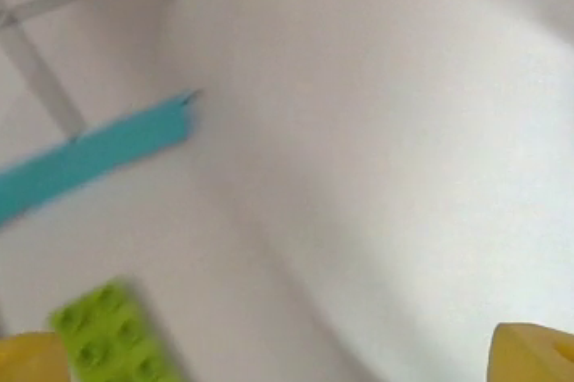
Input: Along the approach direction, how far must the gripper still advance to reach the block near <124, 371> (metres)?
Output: 0.105 metres along the approach axis.
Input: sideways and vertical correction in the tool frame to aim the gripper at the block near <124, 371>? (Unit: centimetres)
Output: You'd move 5.4 centimetres to the left and 11.6 centimetres down.
